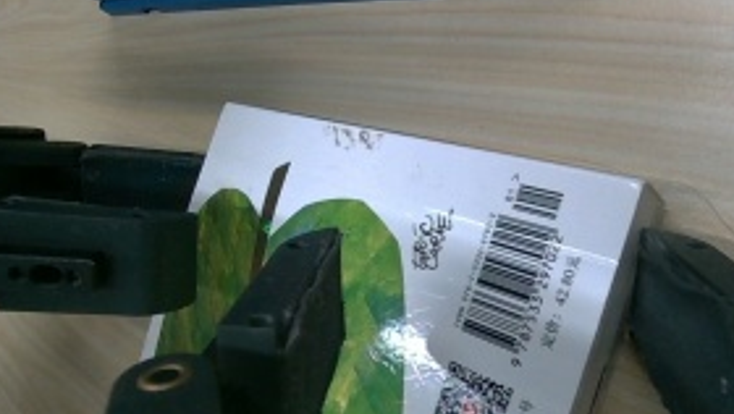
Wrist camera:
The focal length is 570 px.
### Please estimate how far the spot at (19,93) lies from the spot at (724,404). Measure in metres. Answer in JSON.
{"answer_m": 0.373}

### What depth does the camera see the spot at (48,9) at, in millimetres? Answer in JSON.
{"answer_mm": 348}

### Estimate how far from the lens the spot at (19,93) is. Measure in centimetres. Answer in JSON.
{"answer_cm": 34.1}

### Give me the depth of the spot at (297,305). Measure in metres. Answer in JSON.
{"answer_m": 0.074}

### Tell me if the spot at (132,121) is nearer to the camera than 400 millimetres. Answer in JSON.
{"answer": true}

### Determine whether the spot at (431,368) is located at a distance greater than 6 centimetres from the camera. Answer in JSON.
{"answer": true}

